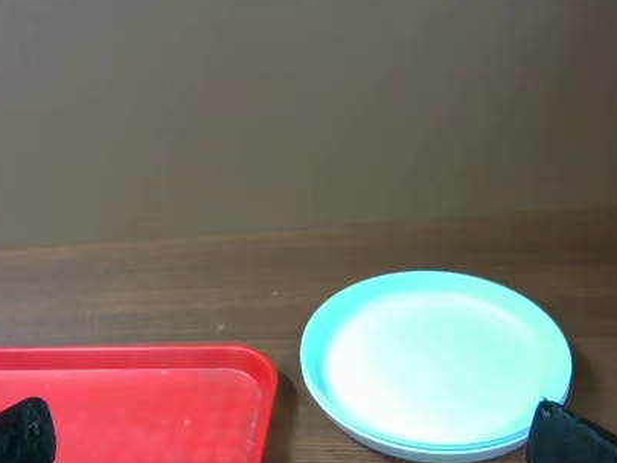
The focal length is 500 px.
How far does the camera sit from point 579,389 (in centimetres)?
33.8

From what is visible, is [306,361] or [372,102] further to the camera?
[372,102]

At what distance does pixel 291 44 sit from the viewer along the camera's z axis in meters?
0.54

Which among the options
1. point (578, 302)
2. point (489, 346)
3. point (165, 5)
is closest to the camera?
point (489, 346)

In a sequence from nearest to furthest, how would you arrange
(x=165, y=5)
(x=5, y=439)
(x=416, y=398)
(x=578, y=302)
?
1. (x=5, y=439)
2. (x=416, y=398)
3. (x=578, y=302)
4. (x=165, y=5)

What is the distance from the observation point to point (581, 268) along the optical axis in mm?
475

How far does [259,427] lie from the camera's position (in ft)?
1.06

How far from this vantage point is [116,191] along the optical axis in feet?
2.08

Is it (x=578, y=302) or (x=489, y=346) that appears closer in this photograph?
(x=489, y=346)

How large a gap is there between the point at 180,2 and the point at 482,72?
0.33 meters

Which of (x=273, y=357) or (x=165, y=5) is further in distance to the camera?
(x=165, y=5)

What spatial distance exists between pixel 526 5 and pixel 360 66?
6.91 inches

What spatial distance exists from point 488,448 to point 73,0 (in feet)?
1.92

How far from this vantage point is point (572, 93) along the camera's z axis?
0.54 meters

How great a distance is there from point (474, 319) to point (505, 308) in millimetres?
25

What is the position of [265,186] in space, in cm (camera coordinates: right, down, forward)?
(-5.3, -5.5, 61.5)

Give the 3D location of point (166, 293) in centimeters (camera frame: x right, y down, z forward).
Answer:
(-15.0, 6.6, 51.8)

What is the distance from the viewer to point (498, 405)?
0.33 metres

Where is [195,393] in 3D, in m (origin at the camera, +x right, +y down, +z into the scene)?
(-0.085, 0.123, 0.368)

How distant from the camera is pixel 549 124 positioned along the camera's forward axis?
22.00 inches

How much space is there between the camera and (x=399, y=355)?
1.237ft

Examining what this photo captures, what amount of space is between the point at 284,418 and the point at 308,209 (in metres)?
0.32

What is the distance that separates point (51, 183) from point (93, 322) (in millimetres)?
249
